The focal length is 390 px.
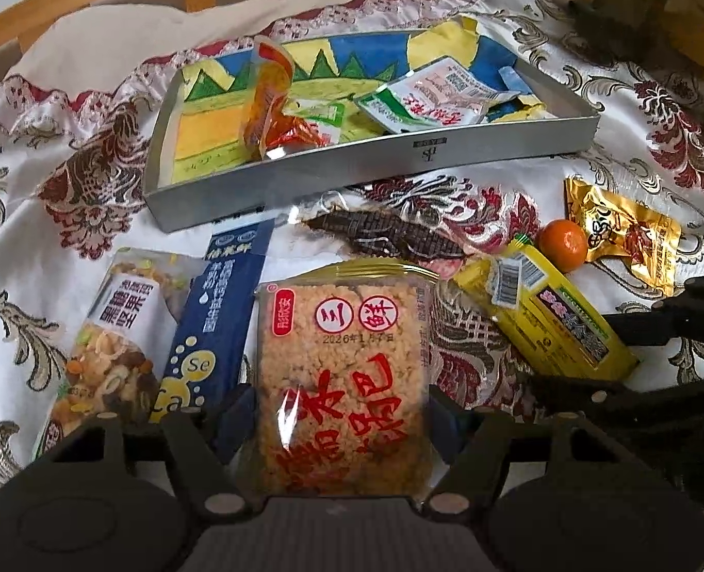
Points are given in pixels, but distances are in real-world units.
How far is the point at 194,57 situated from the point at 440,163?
32.7 cm

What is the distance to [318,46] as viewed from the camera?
363 mm

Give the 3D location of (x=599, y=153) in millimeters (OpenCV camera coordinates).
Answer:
(224, -121, 279)

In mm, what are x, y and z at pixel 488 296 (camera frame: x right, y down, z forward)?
(70, 5, 188)

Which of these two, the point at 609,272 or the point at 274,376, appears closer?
the point at 274,376

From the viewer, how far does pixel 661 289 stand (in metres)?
0.199

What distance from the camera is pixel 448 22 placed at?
0.367m

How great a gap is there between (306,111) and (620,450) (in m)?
0.268

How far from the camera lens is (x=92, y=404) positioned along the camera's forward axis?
11.5cm

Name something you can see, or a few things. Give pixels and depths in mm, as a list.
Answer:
- nut mix bag (117, 333): 137 mm
- white-green sachet (437, 96): 296 mm
- blue sachet (215, 323): 160 mm
- orange packet (272, 112): 196 mm
- grey tray (386, 163): 227 mm

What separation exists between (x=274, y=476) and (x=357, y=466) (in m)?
0.030

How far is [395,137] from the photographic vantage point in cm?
21.4

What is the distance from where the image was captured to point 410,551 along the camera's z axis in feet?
0.155

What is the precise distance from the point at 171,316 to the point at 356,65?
334mm

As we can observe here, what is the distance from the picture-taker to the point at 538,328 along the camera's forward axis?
17.2 centimetres

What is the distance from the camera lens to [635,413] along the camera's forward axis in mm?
101

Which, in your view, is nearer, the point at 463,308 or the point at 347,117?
the point at 463,308

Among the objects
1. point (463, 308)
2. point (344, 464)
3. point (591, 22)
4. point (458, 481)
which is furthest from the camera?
point (591, 22)
